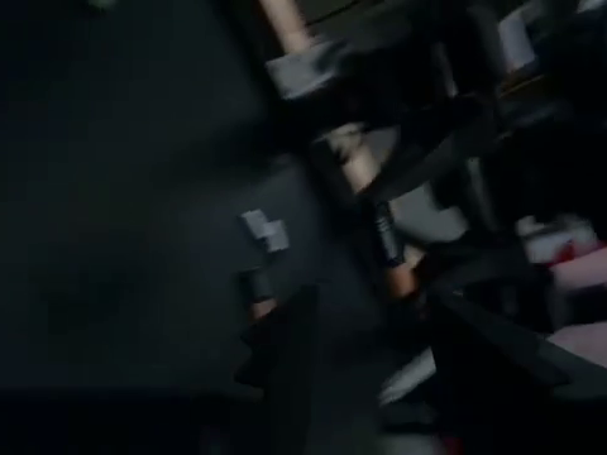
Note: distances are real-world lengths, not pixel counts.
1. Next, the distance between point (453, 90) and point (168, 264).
24.3 centimeters
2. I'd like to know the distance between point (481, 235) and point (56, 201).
26.7 centimeters
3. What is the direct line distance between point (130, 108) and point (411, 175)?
25.3 centimeters
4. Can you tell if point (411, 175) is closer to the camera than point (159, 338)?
Yep
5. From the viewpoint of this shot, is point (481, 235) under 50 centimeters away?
Yep
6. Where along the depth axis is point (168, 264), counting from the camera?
33.2 centimeters
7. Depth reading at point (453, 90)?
21.9 centimeters
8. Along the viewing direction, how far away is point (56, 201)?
27.7 centimeters
